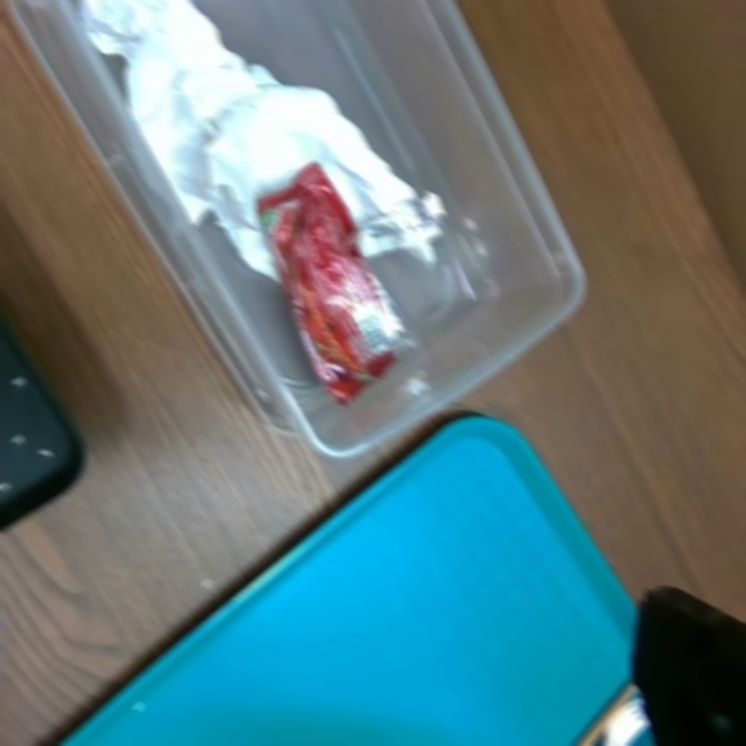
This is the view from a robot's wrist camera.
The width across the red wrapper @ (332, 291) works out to 51 millimeters.
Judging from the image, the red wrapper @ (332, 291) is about 124 millimeters long.
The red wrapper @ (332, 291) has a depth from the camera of 390 millimeters.
